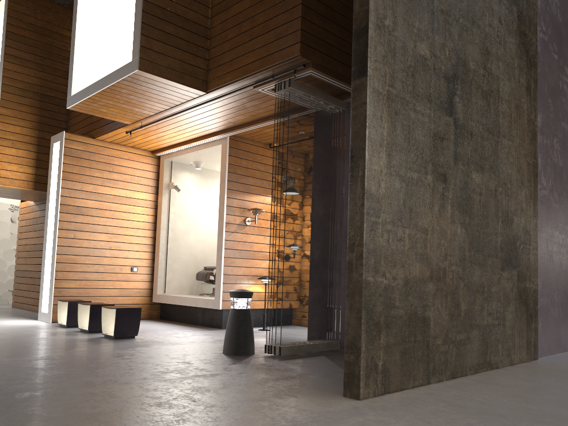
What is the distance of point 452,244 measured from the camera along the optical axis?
14.8ft

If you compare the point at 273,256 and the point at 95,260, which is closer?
the point at 273,256

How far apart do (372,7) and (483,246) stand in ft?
8.22

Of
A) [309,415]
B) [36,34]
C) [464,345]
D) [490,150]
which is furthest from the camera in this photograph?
[36,34]

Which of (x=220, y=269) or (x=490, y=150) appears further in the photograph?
(x=220, y=269)

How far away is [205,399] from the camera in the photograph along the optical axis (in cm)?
338

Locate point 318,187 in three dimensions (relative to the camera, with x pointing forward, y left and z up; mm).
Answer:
(5824, -393, 283)

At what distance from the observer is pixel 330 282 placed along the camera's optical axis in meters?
5.85

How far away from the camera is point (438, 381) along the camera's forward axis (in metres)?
4.23

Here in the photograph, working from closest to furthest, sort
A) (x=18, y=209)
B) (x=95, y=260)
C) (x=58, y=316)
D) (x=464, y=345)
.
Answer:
(x=464, y=345) < (x=58, y=316) < (x=95, y=260) < (x=18, y=209)

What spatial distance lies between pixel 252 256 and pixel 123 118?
9.43 feet

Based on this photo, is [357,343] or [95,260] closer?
[357,343]

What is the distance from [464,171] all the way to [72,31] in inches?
223

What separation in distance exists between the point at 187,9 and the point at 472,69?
11.1 feet

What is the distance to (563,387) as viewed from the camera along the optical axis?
4198 millimetres

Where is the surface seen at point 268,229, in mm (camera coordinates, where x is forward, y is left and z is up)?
(8547, 260, -277)

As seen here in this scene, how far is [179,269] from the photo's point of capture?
945 centimetres

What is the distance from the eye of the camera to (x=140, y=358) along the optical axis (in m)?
4.90

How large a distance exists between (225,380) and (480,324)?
98.0 inches

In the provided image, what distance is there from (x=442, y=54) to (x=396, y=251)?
1.91 m

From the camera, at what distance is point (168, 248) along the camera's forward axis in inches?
367

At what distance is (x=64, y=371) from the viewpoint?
4170 mm

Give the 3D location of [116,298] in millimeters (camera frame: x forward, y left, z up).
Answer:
(8737, 2889, -1475)
